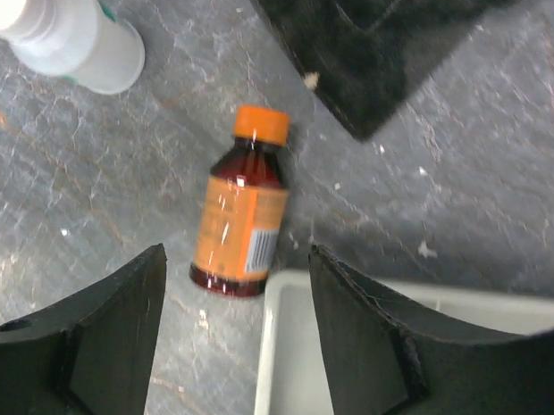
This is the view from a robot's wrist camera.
Q: Need depth of the gray tray seen at (x=268, y=351) from the camera. In cm, please. Digits only.
A: 20.9
Q: I'd like the distance from the camera to the little amber bottle seen at (x=239, y=217). In cm, please. Digits only.
A: 19.2
Q: please estimate depth for the point at (x=270, y=209)
In cm, please. Digits only.
A: 19.7
Q: How far is the point at (x=180, y=240) from where the picture was taken in cm? Digits only.
A: 24.0
Q: Tell me how far into the scene the point at (x=43, y=288) sits, measured from the camera. In cm, please. Digits only.
A: 24.8
Q: Tell me the distance between the point at (x=159, y=113) and the little amber bottle seen at (x=239, y=217). In cm, please. Digits only.
A: 9.1
Q: Find the distance between the point at (x=159, y=113) and the camera. In cm, please. Digits only.
A: 23.2
Q: Is the point at (x=413, y=319) nearer than 20 centimetres to the camera or not?
A: yes
